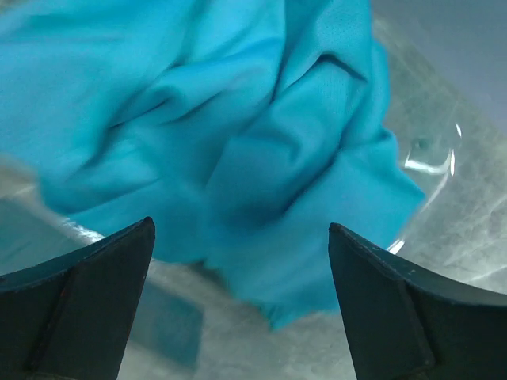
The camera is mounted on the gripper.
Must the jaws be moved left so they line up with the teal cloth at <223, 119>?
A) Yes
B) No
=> A)
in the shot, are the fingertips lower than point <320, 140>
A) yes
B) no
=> A)
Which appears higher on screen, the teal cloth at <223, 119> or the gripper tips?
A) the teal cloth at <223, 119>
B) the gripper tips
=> A)
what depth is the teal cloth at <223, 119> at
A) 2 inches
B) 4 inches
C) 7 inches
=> C)
